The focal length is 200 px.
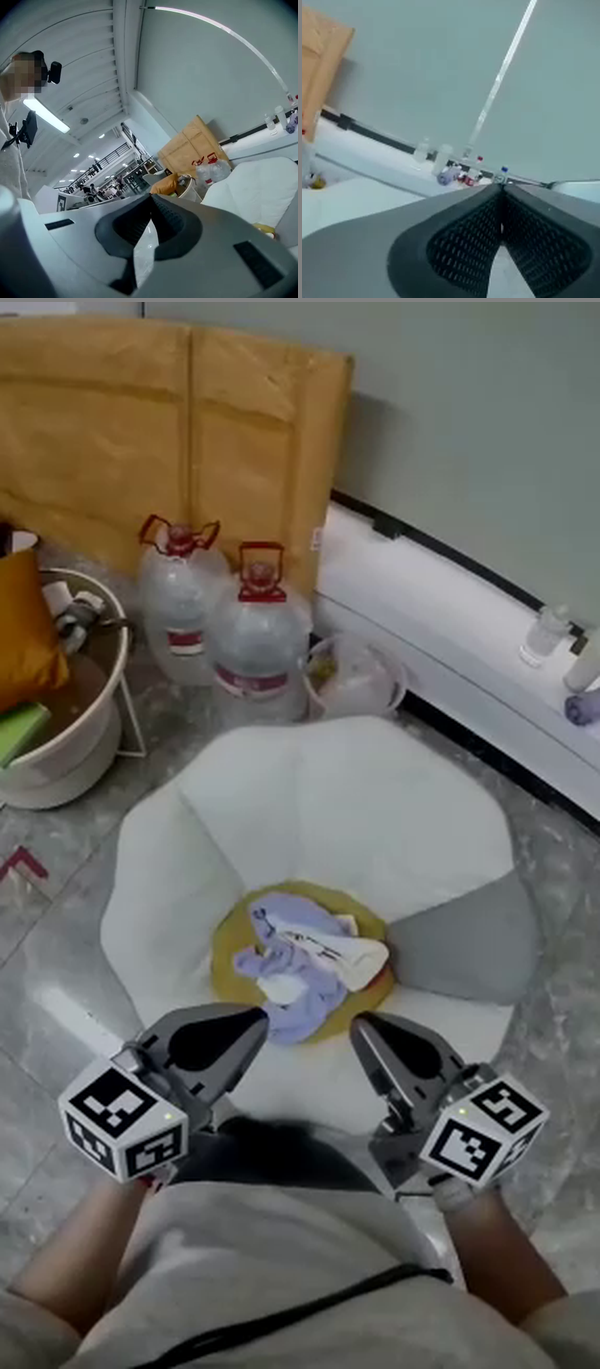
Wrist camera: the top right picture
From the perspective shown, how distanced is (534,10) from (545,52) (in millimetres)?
360

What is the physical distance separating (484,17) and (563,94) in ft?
3.025

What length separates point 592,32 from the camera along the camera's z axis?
4.189 ft

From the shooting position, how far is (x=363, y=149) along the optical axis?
4.347 feet

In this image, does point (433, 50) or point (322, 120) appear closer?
point (433, 50)

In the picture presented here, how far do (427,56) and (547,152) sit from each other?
1.253 metres

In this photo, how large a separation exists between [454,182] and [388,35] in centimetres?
108.6

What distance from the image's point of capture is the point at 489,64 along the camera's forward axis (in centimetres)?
131.6

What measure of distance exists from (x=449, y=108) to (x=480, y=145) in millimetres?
373

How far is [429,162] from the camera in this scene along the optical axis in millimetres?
1496

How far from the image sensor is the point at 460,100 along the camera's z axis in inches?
54.69

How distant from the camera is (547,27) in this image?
4.075ft

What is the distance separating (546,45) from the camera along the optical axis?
1294 mm

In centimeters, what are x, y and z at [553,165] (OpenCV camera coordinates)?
(89.0, 18.5, 165.8)

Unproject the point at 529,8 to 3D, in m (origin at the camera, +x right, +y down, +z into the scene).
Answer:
(0.575, -1.066, 1.182)

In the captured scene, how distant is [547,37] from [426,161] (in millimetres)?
1354

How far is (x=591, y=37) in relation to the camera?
129.4 cm

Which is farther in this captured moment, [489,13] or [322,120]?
[322,120]

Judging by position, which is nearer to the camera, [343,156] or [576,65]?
[343,156]

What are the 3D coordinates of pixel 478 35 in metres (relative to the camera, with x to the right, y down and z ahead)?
(0.166, -0.795, 1.235)

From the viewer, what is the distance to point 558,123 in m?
1.530
